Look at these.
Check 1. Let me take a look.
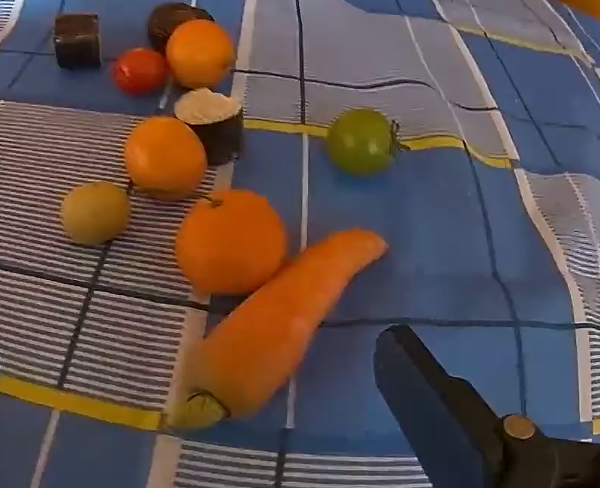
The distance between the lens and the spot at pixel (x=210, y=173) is 206 mm.
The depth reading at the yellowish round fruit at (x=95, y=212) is 162 mm.
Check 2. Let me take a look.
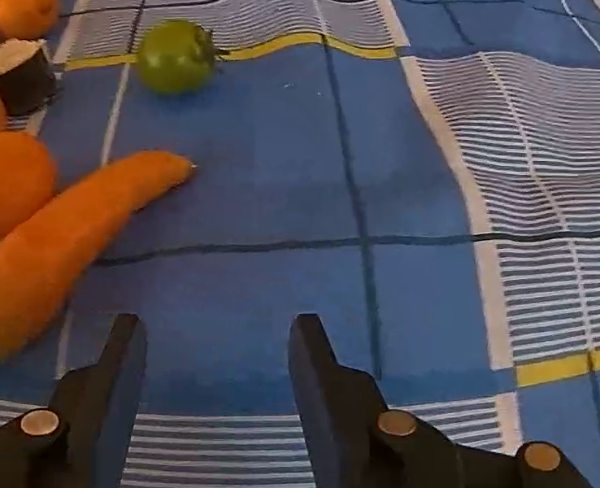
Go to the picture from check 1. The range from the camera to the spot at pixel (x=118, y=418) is 136 mm.
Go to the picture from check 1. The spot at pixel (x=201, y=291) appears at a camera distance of 164 mm.
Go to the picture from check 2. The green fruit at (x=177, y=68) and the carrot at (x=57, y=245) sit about 86 mm from each other.
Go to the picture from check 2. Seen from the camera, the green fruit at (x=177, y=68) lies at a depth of 180 mm.
